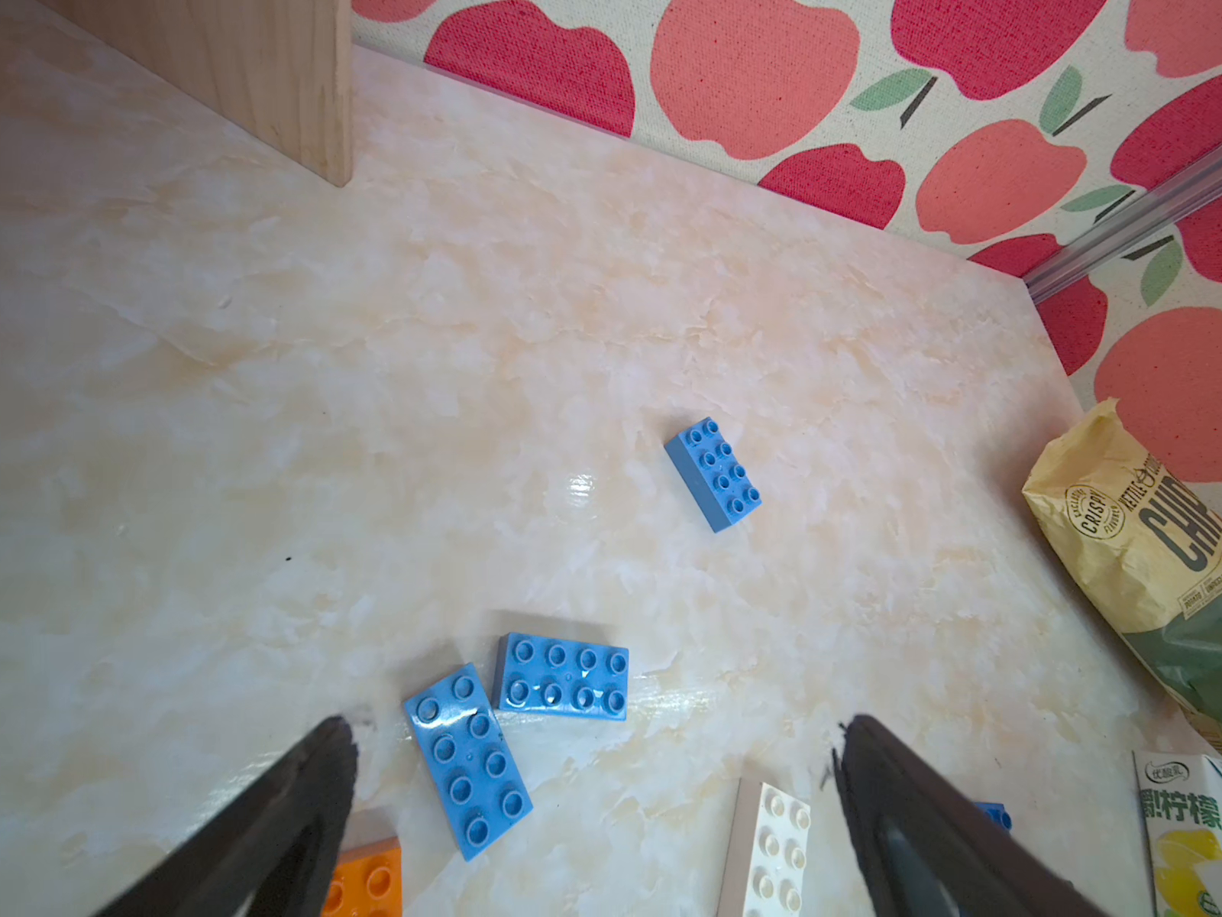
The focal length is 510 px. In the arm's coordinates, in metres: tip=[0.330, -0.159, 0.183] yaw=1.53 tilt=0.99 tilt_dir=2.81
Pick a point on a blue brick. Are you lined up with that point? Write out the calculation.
Blue brick: at (456, 727)
Going straight down, the gripper lands at: (465, 728)
Offset right in the image: about -0.003 m
Offset up in the image: about 0.001 m
Image right, in the arm's axes = (cos(yaw), sin(yaw)) = (cos(1.53), sin(1.53)) = (0.041, 0.999)
Image up, in the arm's axes = (-sin(yaw), cos(yaw)) = (-0.999, 0.041)
Move = offset right * image right + offset up * image up = -0.003 * (0.041, 0.999) + 0.001 * (-0.999, 0.041) = (-0.001, -0.003) m
Goal = tip + move = (0.330, -0.159) + (-0.001, -0.003) = (0.329, -0.162) m
Distance to move = sqrt((-0.001)^2 + (-0.003)^2) = 0.003 m
Lined up (within 0.02 m)? 0.003 < 0.02, so yes
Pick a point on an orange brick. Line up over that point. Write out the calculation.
Orange brick: at (379, 870)
Going straight down, the gripper lands at: (465, 728)
Offset right in the image: about -0.026 m
Offset up in the image: about -0.044 m
Image right, in the arm's axes = (cos(yaw), sin(yaw)) = (cos(1.53), sin(1.53)) = (0.041, 0.999)
Image up, in the arm's axes = (-sin(yaw), cos(yaw)) = (-0.999, 0.041)
Move = offset right * image right + offset up * image up = -0.026 * (0.041, 0.999) + (-0.044) * (-0.999, 0.041) = (0.043, -0.028) m
Goal = tip + move = (0.330, -0.159) + (0.043, -0.028) = (0.373, -0.187) m
Distance to move = sqrt(0.043^2 + (-0.028)^2) = 0.051 m
Lined up before the move (within 0.02 m)? 0.051 >= 0.02, so no
